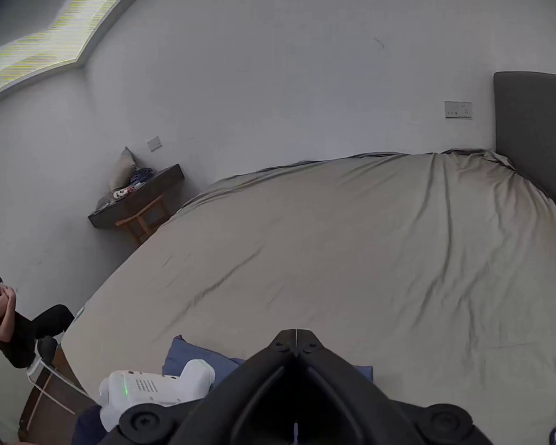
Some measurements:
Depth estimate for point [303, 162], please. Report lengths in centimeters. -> 133.9 cm
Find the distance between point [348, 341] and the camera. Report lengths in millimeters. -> 341 mm
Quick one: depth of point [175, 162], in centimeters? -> 168.5 cm
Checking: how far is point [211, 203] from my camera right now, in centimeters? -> 122.4 cm
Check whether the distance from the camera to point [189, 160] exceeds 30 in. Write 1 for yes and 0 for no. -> 1
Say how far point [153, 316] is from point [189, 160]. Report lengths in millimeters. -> 1367 mm
